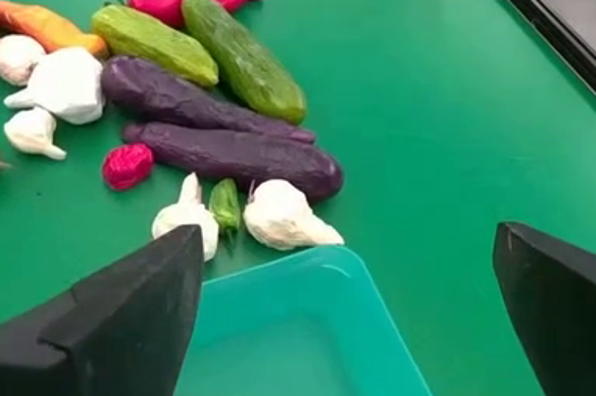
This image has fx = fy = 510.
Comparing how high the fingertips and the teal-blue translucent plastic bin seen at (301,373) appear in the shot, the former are higher.
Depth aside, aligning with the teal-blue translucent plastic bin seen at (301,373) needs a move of 2 centimetres to the left and 16 centimetres down.
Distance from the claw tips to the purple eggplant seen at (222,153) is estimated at 26 centimetres.
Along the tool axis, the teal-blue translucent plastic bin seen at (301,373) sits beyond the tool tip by 14 centimetres.
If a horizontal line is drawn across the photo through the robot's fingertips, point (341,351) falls below it.
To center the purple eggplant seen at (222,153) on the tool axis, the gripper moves 7 centimetres to the left and 6 centimetres down.
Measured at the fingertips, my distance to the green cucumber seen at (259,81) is 30 centimetres.
